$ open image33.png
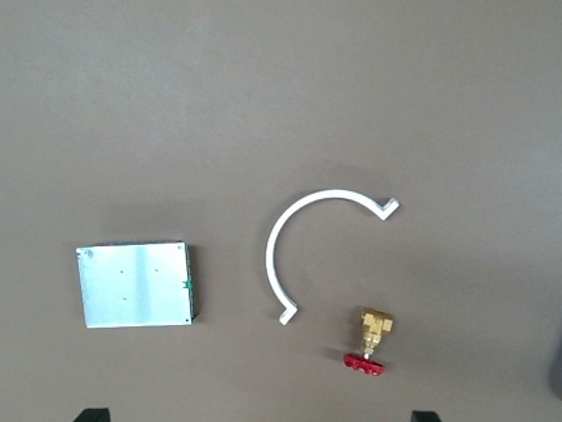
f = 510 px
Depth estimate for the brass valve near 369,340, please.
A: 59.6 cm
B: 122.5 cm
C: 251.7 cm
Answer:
A
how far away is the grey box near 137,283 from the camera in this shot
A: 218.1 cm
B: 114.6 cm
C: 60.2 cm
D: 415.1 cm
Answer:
C
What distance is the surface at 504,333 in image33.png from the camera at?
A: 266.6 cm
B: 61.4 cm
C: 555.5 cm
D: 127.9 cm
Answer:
B
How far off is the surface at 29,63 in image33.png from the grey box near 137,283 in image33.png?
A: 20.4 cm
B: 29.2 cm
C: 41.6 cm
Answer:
B
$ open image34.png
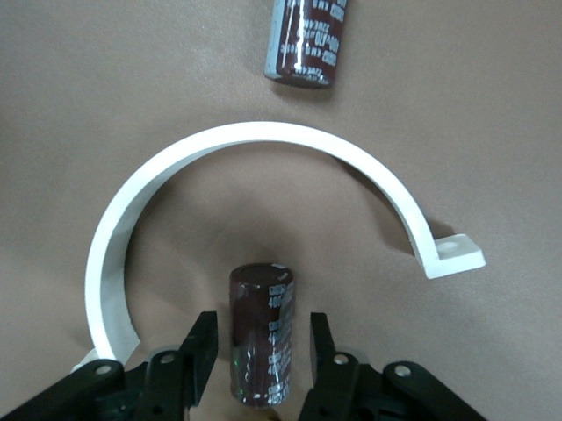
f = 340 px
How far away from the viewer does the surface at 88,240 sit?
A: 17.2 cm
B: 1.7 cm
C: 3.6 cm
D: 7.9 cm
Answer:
A
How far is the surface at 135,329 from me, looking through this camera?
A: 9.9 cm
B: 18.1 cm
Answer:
B
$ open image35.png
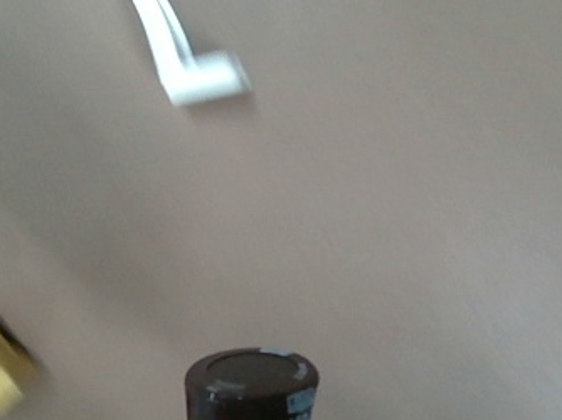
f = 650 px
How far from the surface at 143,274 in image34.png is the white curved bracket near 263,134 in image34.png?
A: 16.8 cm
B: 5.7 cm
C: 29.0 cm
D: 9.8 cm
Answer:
D
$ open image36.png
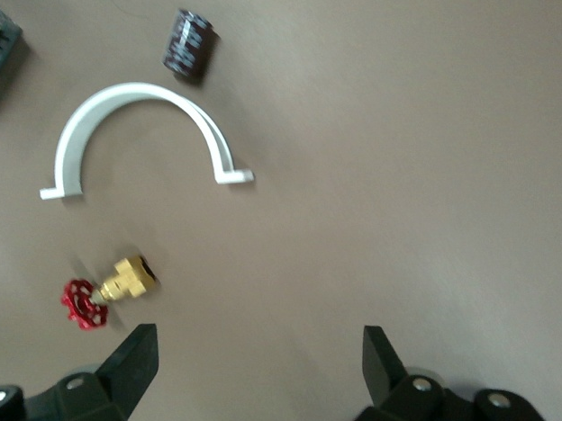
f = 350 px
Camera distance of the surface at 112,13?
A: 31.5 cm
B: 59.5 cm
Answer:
A
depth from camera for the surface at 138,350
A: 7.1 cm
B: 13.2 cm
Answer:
B
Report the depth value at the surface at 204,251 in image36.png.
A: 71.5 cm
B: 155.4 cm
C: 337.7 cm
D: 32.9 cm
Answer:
D
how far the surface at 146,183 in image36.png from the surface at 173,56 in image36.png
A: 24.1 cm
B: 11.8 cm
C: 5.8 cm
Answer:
B
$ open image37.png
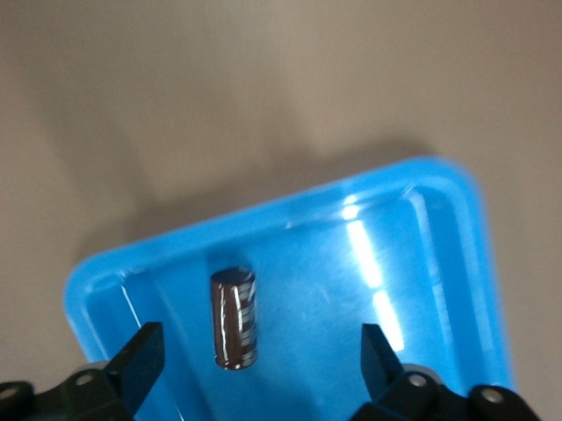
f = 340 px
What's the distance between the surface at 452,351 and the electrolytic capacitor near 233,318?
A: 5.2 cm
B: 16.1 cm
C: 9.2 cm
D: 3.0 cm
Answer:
B
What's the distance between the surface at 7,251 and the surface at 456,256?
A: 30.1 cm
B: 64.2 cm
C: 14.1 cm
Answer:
A
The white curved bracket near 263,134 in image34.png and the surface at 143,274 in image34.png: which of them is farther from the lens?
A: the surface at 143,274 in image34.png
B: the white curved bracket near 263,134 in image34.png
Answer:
A
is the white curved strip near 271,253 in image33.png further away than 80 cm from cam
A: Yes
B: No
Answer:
B
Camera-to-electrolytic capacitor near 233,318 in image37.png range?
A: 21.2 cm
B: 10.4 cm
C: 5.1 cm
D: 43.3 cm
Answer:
A
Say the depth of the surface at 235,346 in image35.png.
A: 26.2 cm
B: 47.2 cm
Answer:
A
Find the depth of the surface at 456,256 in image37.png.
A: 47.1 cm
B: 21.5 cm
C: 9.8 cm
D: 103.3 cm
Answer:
B
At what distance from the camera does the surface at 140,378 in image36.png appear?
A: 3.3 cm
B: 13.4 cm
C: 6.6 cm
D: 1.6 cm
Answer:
B
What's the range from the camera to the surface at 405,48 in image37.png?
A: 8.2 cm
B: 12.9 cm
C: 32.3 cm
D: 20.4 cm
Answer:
D
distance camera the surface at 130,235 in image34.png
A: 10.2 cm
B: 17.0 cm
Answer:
B
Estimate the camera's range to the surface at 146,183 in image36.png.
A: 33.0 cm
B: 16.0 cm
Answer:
A
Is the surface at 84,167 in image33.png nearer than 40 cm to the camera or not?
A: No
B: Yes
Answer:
A
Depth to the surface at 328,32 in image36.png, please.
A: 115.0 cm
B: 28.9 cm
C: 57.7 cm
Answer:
B
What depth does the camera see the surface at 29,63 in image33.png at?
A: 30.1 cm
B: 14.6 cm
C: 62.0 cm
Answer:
C
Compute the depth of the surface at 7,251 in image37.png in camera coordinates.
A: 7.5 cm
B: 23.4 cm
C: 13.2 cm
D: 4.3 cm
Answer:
B
